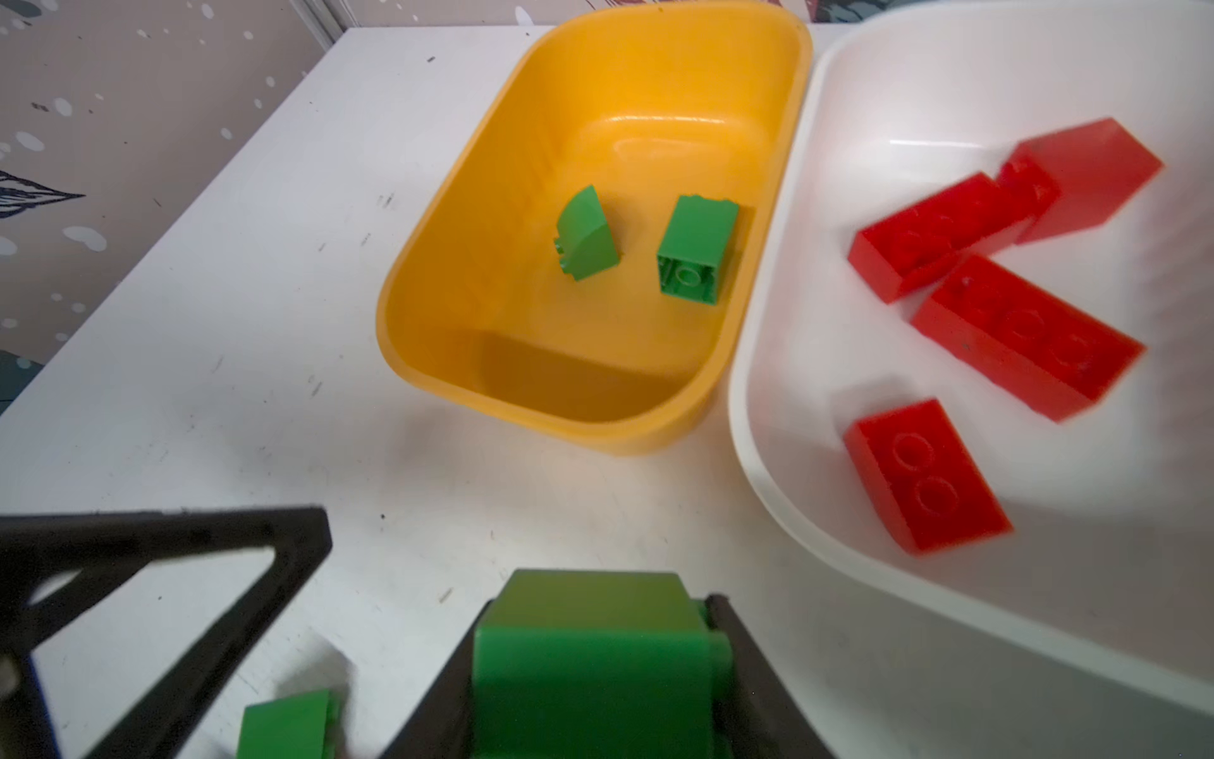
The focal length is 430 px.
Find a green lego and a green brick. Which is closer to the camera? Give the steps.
Green lego: at (697, 230), depth ≈ 21.3 cm
Green brick: at (600, 660), depth ≈ 6.7 cm
Depths: 6.7 < 21.3
Closer: green brick
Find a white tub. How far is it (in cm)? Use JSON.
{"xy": [946, 80], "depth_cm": 21.2}
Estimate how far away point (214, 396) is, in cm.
29.2
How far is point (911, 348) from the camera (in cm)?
19.7
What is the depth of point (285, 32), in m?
0.497
